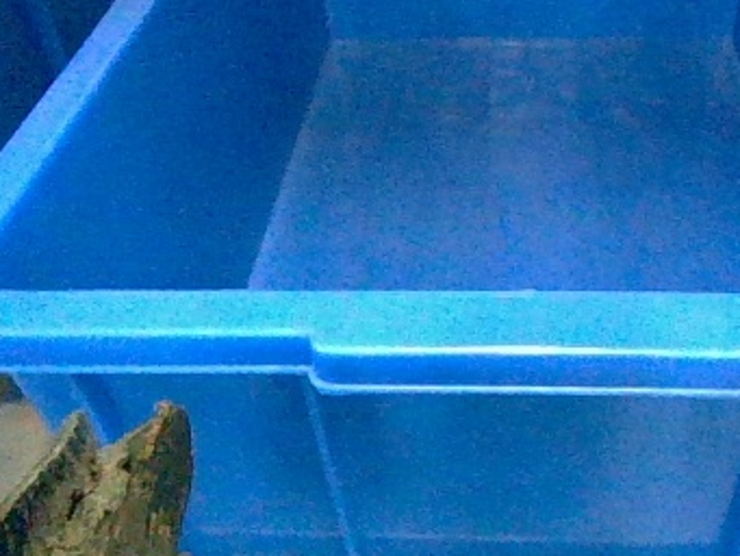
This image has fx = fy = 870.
- the box located at (558, 333) along-axis distance ahead of gripper: 4 inches
